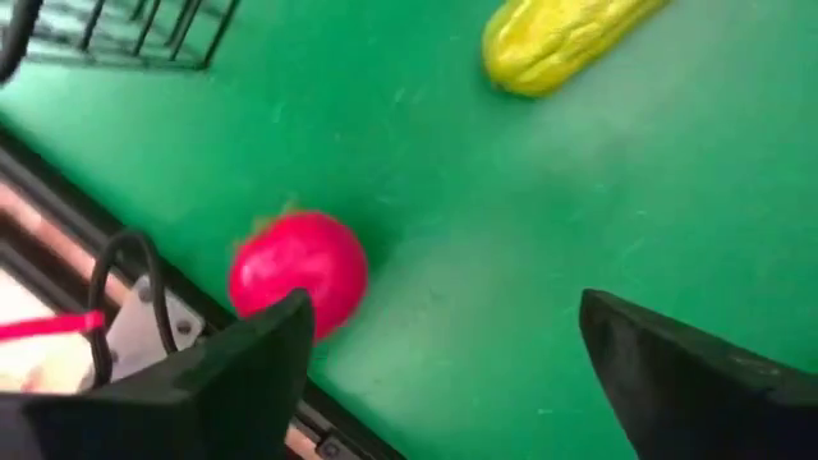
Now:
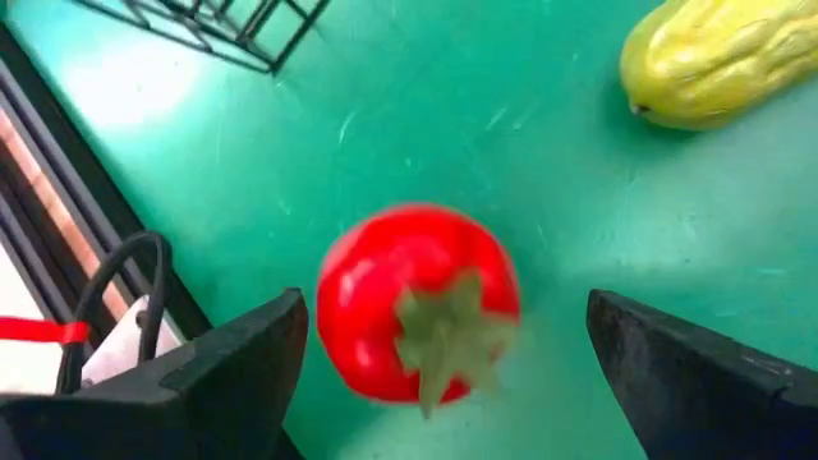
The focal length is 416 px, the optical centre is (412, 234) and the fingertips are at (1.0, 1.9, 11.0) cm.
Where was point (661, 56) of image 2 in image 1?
[503, 53]
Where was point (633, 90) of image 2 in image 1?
[490, 74]
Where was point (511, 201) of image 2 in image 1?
[421, 158]
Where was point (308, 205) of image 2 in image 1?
[257, 181]
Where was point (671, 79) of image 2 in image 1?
[511, 69]
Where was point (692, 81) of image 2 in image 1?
[523, 70]
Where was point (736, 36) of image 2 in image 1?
[545, 40]
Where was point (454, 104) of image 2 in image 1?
[365, 82]
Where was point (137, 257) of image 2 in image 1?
[125, 248]
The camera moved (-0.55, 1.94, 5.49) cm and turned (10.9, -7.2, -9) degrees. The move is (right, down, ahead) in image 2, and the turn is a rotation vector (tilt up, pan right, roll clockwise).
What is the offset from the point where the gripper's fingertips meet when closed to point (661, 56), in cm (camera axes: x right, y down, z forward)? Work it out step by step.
Same point in image 1: (503, 53)
Lens distortion: small
Without the rotation = (503, 53) rotated by (-10.9, 7.2, 9) degrees = (573, 155)
Disparity in y = 155 − 56 = 99 px
Pixels from centre = 155 − 234 = -79 px
Depth = (focal length × move down − pixels from centre × move ahead) ÷ disparity = (416 × 1.94 − (-79) × 5.49) ÷ 99 = (807.04 − (-433.71)) ÷ 99 = 1240.75 ÷ 99 = 12.5 cm
Right of the camera = (x − centre x) × depth ÷ focal length = (661 − 412) × 12.5 ÷ 416 = 7.5 cm
Down from the camera = (y − centre y) × depth ÷ focal length = (56 − 234) × 12.5 ÷ 416 = -5.3 cm
Offset = (right, down, depth) − fingertips = (7.5, -5.3, 12.5) − (1.0, 1.9, 11.0) = (6.5, -7.2, 1.5) cm
Between the fingers? no
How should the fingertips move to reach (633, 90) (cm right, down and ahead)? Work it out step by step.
Same point in image 1: (490, 74)
Lens distortion: small
Without the rotation = (490, 74) rotated by (-10.9, 7.2, 9) degrees = (558, 173)
Disparity in y = 173 − 90 = 83 px
Pixels from centre = 173 − 234 = -61 px
Depth = (focal length × move down − pixels from centre × move ahead) ÷ disparity = (416 × 1.94 − (-61) × 5.49) ÷ 83 = (807.04 − (-334.89)) ÷ 83 = 1141.93 ÷ 83 = 13.8 cm
Right of the camera = (x − centre x) × depth ÷ focal length = (633 − 412) × 13.8 ÷ 416 = 7.3 cm
Down from the camera = (y − centre y) × depth ÷ focal length = (90 − 234) × 13.8 ÷ 416 = -4.8 cm
Offset = (right, down, depth) − fingertips = (7.3, -4.8, 13.8) − (1.0, 1.9, 11.0) = (6.3, -6.7, 2.8) cm
Between the fingers? no
